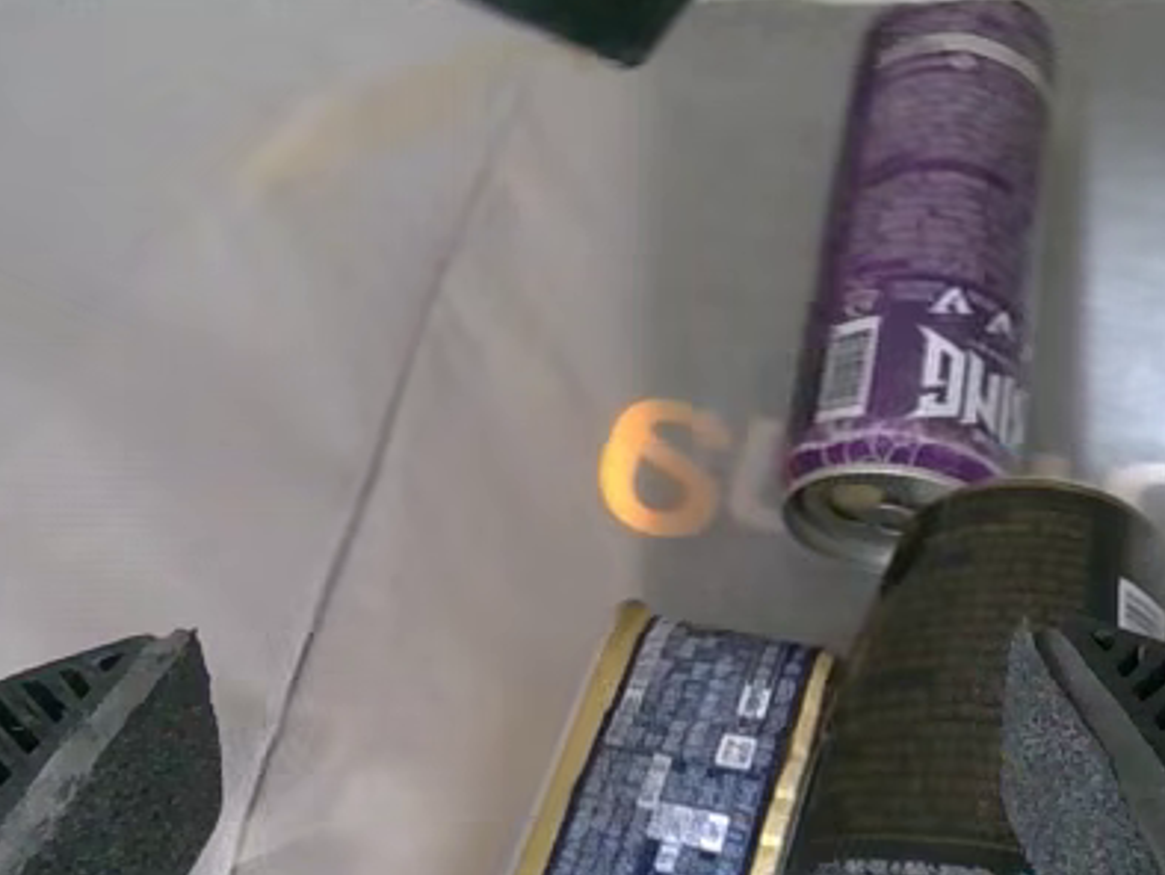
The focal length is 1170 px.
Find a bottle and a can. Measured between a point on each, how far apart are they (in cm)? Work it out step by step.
Bottle: at (929, 796), depth ≈ 20.8 cm
Can: at (935, 264), depth ≈ 26.6 cm
Difference across the image ≈ 11.2 cm
Depth difference = 26.6 - 20.8 = 5.8 cm
Total distance = √(difference across the image² + depth difference²) = √(11.2² + 5.8²) = 12.6 cm
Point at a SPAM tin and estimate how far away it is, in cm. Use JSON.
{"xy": [669, 835], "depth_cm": 22.3}
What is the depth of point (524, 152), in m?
0.35
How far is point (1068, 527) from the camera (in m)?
0.23
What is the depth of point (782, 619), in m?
0.28
